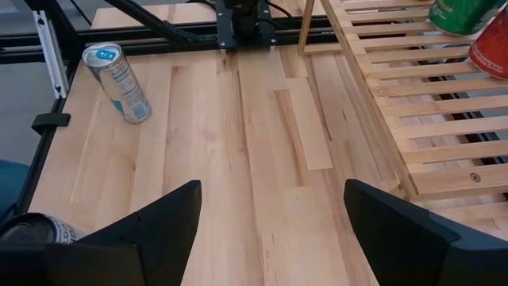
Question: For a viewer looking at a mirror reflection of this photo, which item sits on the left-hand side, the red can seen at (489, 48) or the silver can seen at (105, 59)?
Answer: the red can

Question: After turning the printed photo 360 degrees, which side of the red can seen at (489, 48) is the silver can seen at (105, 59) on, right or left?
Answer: left

